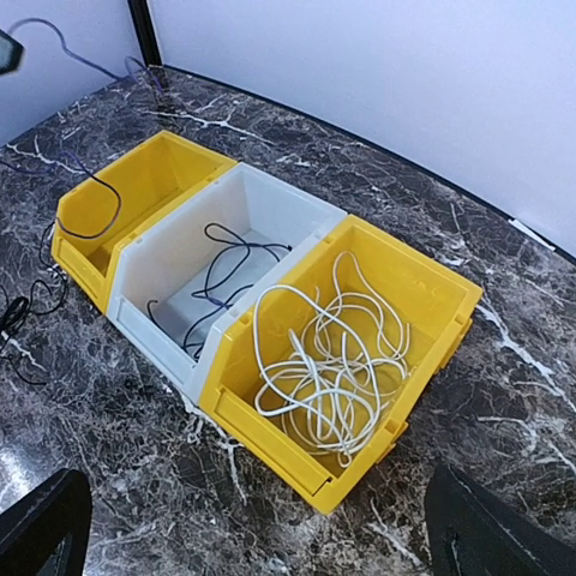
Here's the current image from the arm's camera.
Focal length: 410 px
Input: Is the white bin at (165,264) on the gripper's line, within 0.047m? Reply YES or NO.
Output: NO.
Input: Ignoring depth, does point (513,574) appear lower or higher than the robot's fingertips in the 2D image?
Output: In the 2D image, point (513,574) appears lower than the robot's fingertips.
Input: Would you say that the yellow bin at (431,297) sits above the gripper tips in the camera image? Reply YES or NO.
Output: YES.
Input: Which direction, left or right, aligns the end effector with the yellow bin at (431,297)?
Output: Looks like right.
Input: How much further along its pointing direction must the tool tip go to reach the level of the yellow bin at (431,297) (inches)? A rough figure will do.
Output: About 8in along the axis.
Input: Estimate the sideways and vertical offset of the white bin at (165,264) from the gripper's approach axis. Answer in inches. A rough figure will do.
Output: Move 3in to the left and 2in down.
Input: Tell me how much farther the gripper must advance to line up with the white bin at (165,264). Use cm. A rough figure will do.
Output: Around 26cm to go.
